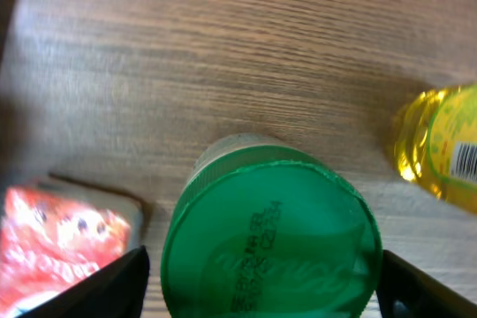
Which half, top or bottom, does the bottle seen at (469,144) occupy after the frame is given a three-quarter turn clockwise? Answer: top
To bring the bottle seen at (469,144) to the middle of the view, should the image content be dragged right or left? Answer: left
